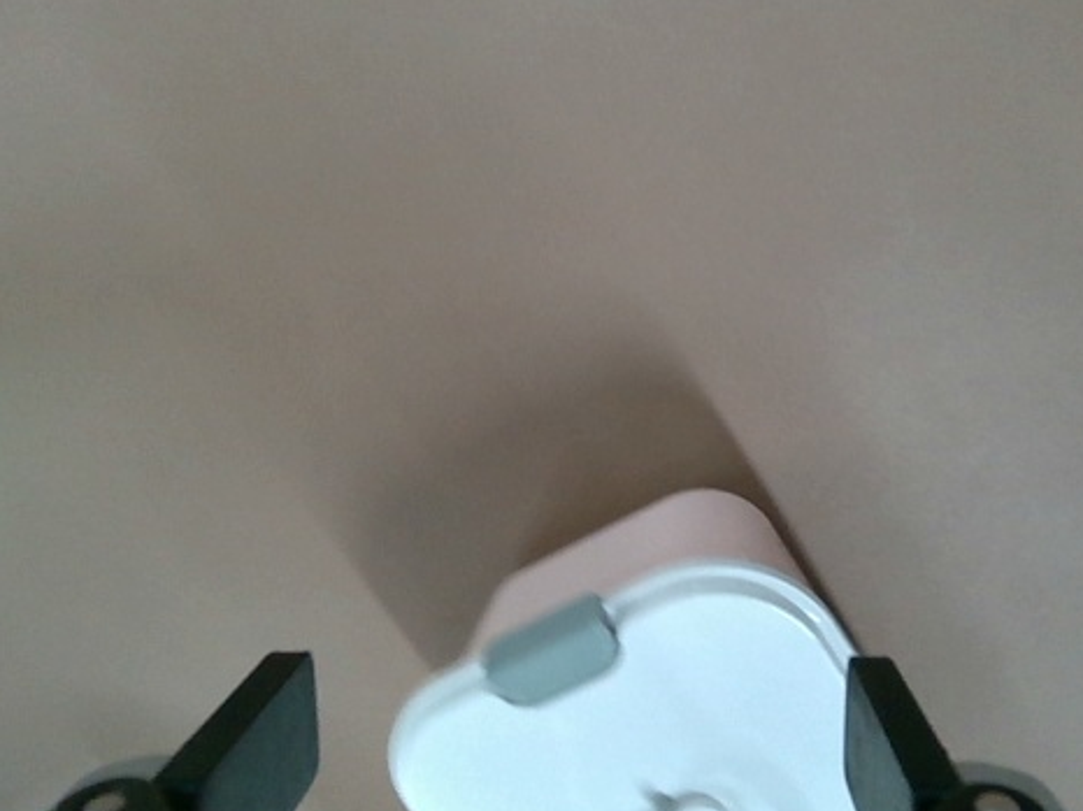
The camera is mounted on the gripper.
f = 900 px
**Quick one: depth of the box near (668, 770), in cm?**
~43.4 cm

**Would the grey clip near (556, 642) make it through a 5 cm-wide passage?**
yep

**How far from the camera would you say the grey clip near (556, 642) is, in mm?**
~405 mm

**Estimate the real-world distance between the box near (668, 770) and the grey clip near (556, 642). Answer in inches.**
~3.6 in

